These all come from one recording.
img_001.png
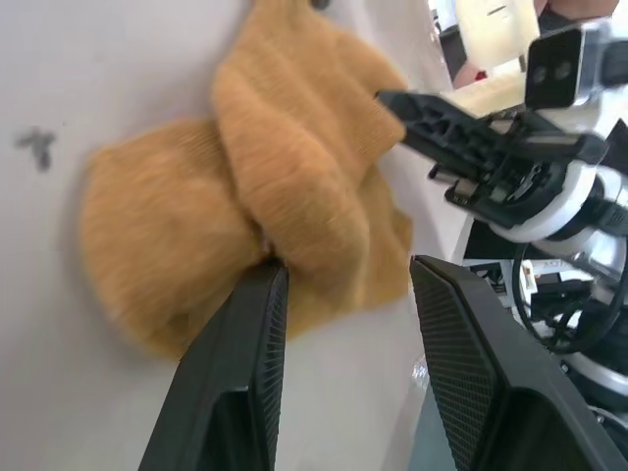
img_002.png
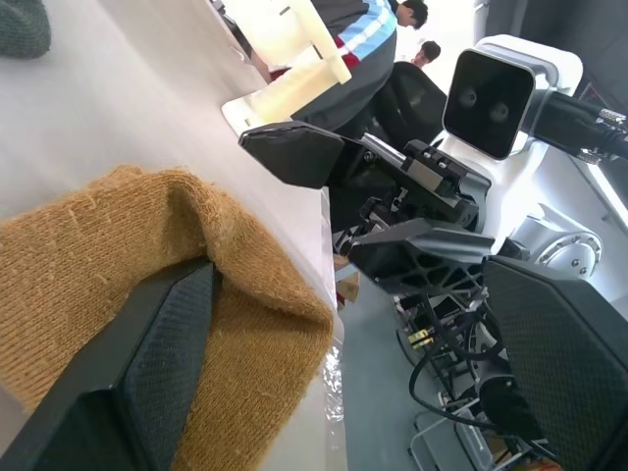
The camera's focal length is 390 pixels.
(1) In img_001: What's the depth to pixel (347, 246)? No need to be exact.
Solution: Along the camera's viewing axis, pixel (347, 246) is 9 cm out.
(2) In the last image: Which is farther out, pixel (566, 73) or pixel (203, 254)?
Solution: Out of pixel (566, 73) and pixel (203, 254), the one further from the camera is pixel (566, 73).
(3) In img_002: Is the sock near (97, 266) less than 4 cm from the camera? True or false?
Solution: False
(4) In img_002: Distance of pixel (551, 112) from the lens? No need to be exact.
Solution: Pixel (551, 112) has a depth from the camera of 15 cm.
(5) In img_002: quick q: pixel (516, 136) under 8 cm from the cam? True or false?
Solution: False
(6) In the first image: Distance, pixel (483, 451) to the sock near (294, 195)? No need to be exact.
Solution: The straight-line distance between pixel (483, 451) and the sock near (294, 195) is 6 cm.
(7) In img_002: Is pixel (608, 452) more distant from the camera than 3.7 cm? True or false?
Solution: True
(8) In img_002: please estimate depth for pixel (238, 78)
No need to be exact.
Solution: Pixel (238, 78) has a depth from the camera of 42 cm.
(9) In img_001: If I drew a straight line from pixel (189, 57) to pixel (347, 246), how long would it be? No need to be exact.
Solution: The real-world distance between pixel (189, 57) and pixel (347, 246) is approximately 8 cm.
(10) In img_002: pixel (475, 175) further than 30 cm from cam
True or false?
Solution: False
